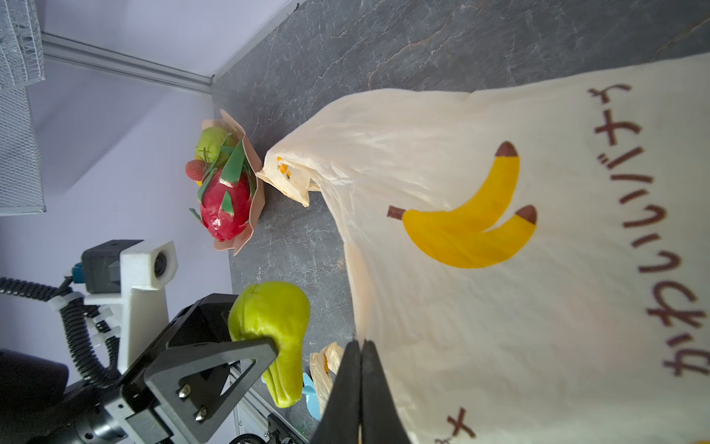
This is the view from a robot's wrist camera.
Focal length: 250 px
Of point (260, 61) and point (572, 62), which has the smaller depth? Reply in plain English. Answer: Comparing how far point (260, 61) and point (572, 62) are from the camera, the nearer is point (572, 62).
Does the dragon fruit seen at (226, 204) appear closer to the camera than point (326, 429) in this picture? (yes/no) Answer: no
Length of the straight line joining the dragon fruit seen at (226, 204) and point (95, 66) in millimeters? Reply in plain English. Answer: distance from the dragon fruit seen at (226, 204) to point (95, 66) is roughly 400 mm
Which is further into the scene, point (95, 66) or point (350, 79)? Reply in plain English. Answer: Comparing how far point (95, 66) and point (350, 79) are from the camera, the farther is point (95, 66).
